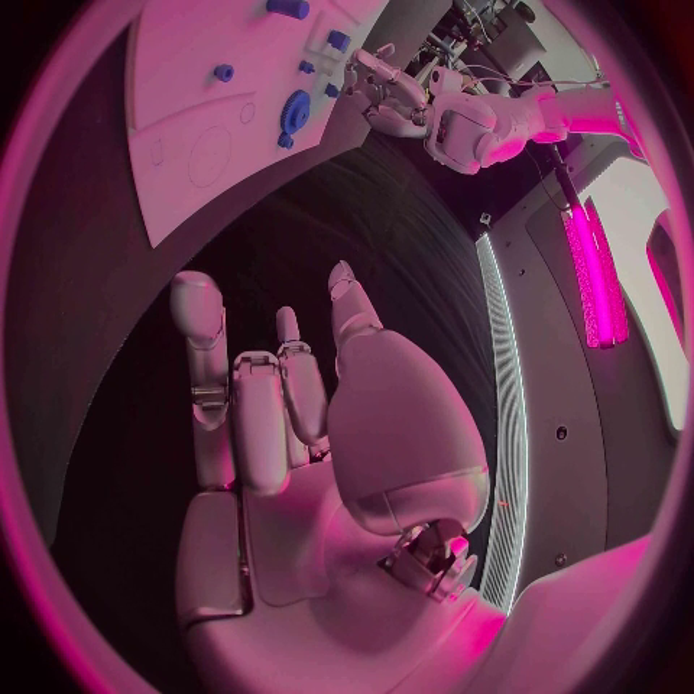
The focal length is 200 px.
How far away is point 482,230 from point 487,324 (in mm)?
1913

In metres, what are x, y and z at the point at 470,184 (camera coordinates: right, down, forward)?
(1.951, -1.975, 2.171)

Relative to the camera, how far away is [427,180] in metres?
2.427

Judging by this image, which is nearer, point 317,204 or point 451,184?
point 317,204

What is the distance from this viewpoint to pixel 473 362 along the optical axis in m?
1.149

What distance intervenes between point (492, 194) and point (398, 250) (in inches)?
102.78

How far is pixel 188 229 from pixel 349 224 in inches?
37.46

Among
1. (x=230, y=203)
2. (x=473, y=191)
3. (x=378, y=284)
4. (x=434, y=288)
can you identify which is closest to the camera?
(x=230, y=203)

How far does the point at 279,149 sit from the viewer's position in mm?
259

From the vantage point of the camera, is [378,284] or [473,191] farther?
[473,191]

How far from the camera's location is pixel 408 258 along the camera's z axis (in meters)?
1.185

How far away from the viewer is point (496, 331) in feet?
4.904

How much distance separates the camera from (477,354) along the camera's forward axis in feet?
4.005

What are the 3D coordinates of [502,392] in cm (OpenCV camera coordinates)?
(119.8, 27.2, 114.5)

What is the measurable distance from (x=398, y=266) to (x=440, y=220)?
1.493 metres

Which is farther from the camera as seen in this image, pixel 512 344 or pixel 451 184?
pixel 451 184

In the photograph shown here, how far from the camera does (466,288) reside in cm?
155.9

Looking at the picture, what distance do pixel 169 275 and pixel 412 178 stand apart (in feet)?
9.459

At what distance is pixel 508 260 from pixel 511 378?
1.484m

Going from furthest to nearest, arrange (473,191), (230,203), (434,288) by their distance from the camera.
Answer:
(473,191)
(434,288)
(230,203)

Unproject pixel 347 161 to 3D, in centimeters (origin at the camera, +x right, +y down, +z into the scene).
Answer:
(5.1, -127.3, 137.8)

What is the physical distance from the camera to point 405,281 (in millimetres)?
1066

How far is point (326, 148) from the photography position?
42.6 cm
